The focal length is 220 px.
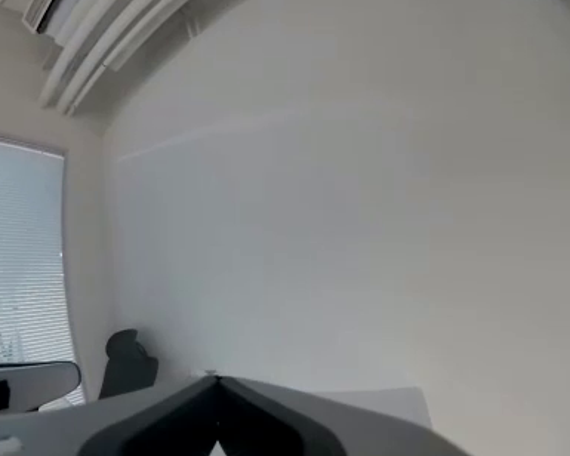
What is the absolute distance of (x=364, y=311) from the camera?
0.623 metres

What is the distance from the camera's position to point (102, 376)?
816 millimetres

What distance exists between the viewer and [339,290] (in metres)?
0.657

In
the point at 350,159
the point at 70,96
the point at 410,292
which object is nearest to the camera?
the point at 410,292

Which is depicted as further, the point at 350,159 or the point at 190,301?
the point at 190,301

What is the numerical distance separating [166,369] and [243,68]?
146.0cm

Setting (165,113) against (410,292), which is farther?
(165,113)

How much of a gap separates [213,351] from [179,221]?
1.927ft

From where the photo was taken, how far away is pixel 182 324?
83.2cm

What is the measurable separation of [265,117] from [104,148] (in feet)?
4.537

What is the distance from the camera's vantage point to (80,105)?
1266mm

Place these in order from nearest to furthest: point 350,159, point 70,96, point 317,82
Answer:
point 350,159 < point 317,82 < point 70,96

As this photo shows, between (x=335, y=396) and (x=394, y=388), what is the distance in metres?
0.177

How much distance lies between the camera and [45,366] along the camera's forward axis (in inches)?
3.14

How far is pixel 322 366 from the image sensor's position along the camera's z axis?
628 millimetres

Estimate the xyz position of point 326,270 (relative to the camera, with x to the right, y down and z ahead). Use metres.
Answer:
(0.127, 0.124, 0.681)

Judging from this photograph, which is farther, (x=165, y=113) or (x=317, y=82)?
(x=165, y=113)

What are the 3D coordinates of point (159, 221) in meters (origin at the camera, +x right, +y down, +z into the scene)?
(-0.603, -0.050, 0.978)

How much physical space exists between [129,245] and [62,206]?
0.586 metres

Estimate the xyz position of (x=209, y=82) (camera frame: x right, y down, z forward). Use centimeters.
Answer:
(-32.5, -73.3, 99.3)

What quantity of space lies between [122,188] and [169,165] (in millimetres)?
460

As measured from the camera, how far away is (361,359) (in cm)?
59.6

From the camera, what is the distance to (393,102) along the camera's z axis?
686 mm
